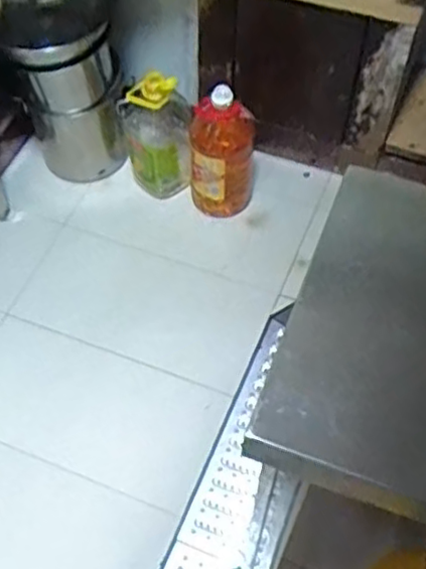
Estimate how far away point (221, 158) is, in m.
1.609
